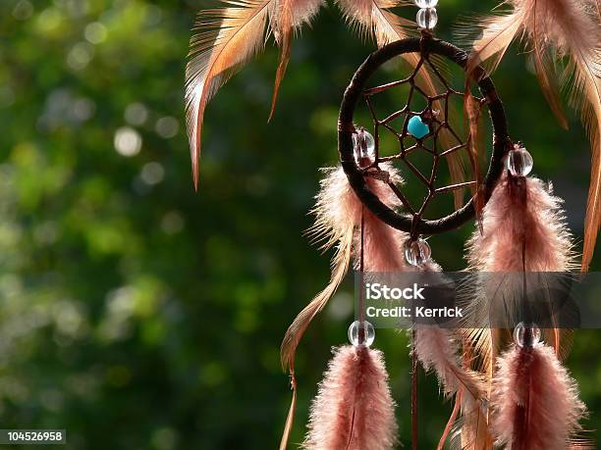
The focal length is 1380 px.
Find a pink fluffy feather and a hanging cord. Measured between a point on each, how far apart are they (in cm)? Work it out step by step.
Pink fluffy feather: pixel (521, 227), depth: about 43.8 cm
Hanging cord: pixel (361, 281), depth: about 46.3 cm
Gap across the image: about 5.3 cm
Depth gap = 46.3 - 43.8 = 2.5 cm
Distance = sqrt(gap across the image^2 + depth gap^2) = sqrt(5.3^2 + 2.5^2) = 5.9 cm
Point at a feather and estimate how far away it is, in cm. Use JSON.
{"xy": [338, 234], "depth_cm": 47.9}
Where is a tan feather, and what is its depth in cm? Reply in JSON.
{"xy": [318, 300], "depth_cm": 47.6}
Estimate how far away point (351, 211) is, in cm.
47.5
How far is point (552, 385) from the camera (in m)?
0.435
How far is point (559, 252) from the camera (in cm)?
44.4
